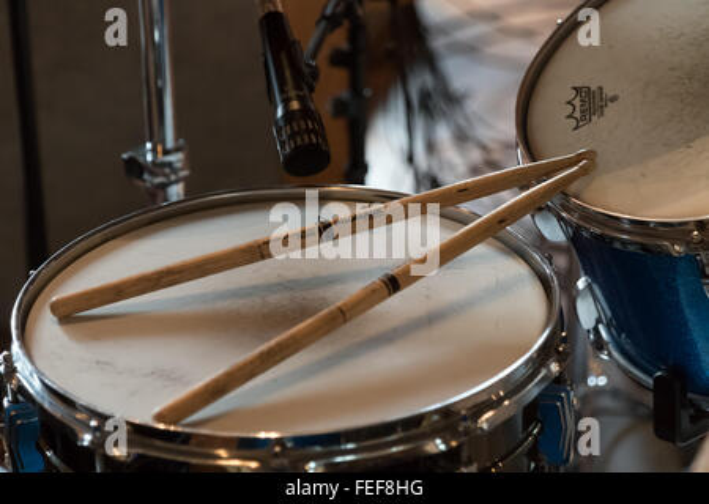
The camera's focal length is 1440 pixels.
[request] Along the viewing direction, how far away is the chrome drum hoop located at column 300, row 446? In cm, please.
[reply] 86.4 centimeters.
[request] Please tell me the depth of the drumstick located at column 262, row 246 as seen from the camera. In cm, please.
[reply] 100.7 centimeters.
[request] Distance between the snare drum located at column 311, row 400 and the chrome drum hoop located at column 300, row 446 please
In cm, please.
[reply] 4.9 centimeters.
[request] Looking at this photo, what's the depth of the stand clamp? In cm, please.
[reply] 128.7 centimeters.
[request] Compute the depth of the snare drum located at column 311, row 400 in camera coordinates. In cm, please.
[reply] 90.7 centimeters.
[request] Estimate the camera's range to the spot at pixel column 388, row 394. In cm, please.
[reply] 91.3 centimeters.
